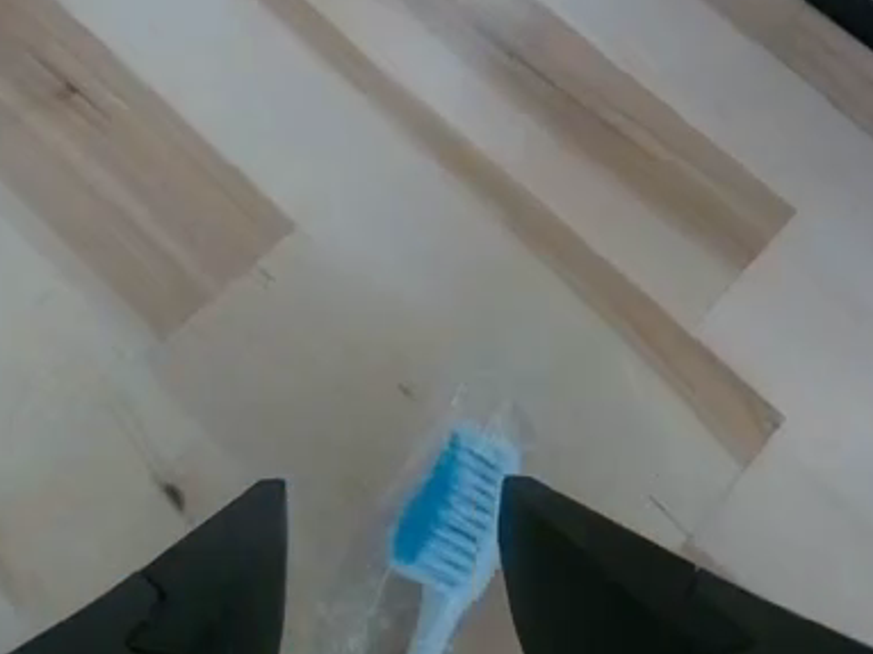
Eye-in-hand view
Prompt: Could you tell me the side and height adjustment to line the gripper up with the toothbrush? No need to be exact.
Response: 10 millimeters to the right, then 17 millimeters down.

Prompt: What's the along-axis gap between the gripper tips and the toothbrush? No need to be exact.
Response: 19 millimeters.

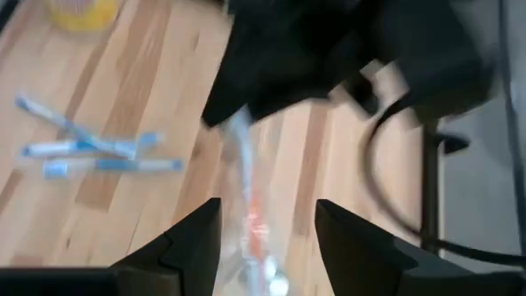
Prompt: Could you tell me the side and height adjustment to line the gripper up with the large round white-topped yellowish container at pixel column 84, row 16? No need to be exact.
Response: 239 millimeters to the left, then 106 millimeters up.

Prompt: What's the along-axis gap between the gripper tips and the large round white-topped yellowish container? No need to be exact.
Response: 365 millimeters.

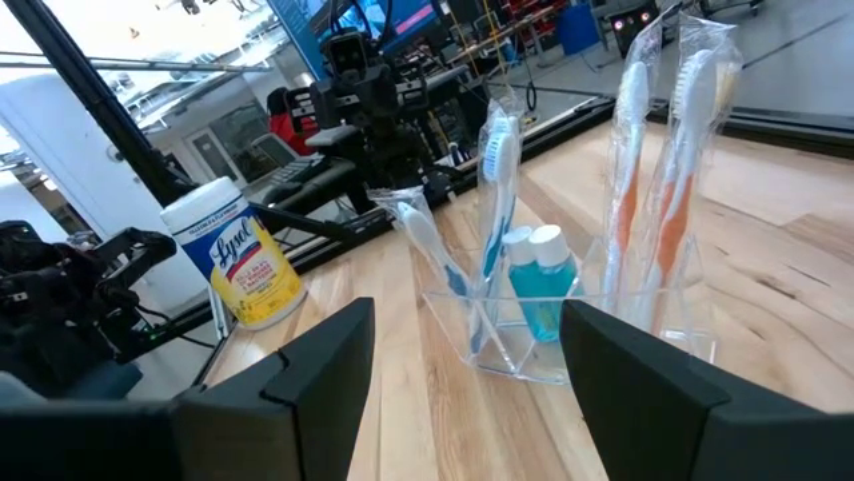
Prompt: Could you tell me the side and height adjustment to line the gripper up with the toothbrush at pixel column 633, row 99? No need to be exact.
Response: 108 millimeters to the right, then 45 millimeters up.

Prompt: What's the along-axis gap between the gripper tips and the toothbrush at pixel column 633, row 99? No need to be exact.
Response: 167 millimeters.

